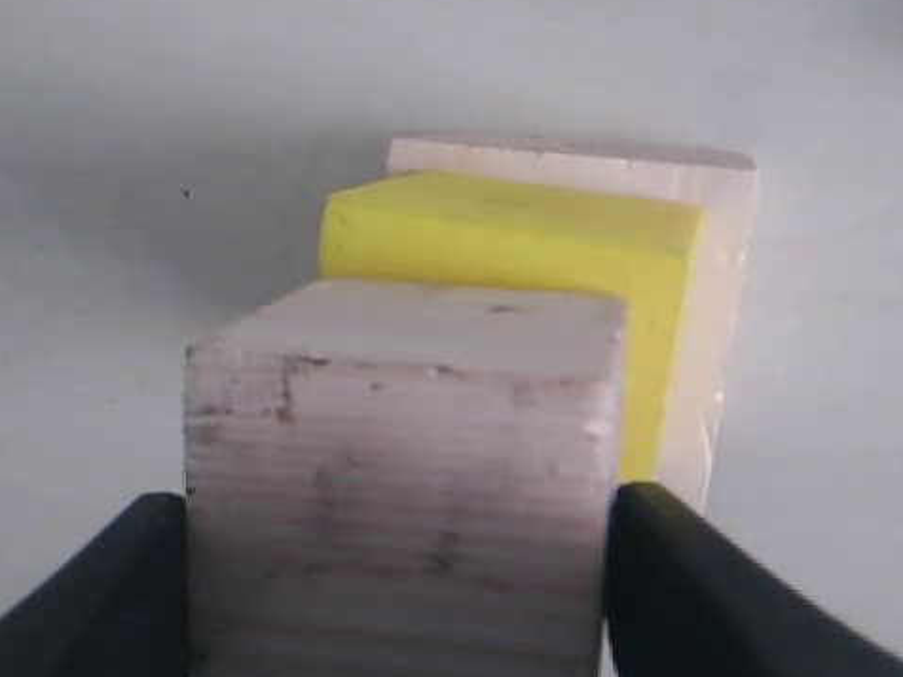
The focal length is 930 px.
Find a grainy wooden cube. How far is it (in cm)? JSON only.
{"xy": [403, 444], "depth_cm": 10.4}
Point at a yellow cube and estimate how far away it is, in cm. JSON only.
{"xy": [433, 226], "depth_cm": 15.0}
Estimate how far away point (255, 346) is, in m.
0.107
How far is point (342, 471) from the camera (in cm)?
10.6
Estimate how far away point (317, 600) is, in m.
0.109
